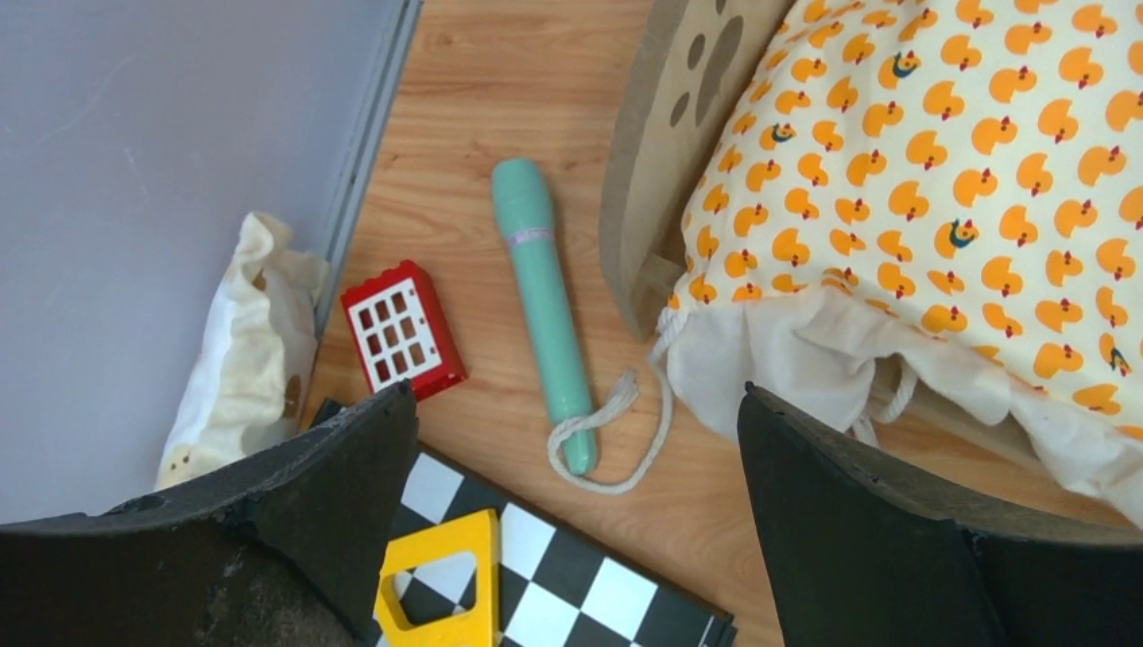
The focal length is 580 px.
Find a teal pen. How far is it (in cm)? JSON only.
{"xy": [543, 303], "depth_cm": 41.1}
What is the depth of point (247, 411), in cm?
37.2
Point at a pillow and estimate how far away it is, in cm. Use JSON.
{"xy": [243, 364], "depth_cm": 37.9}
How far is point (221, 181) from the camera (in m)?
0.431
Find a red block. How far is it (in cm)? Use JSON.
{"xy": [402, 330], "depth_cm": 42.8}
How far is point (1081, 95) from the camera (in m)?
0.230
